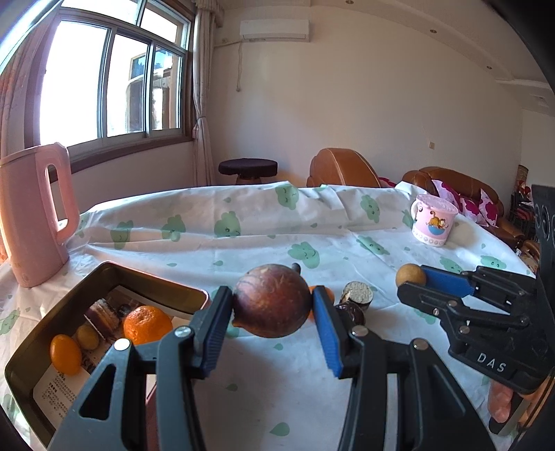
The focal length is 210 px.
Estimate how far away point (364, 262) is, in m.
0.279
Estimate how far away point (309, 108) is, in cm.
202.3
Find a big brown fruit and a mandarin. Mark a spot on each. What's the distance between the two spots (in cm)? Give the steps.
Big brown fruit: at (272, 300), depth ≈ 10.3 cm
Mandarin: at (147, 324), depth ≈ 13.9 cm
Difference in the image plane ≈ 10.7 cm
Depth difference = 13.9 - 10.3 = 3.6 cm
Total distance = √(difference in the image plane² + depth difference²) = √(10.7² + 3.6²) = 11.3 cm
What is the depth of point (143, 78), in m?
1.133
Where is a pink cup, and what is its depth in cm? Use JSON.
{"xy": [434, 224], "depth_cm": 32.3}
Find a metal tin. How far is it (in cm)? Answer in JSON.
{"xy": [104, 274], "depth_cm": 18.5}
